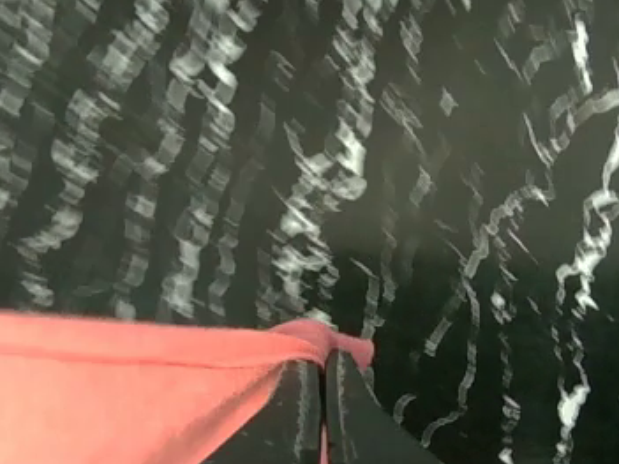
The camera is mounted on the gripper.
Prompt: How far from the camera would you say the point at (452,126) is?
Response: about 0.531 m

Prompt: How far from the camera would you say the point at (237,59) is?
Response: about 0.644 m

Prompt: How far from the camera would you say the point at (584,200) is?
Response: about 0.470 m

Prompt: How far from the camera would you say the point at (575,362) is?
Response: about 0.437 m

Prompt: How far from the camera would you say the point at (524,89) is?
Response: about 0.517 m

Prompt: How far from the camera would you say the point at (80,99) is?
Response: about 0.715 m

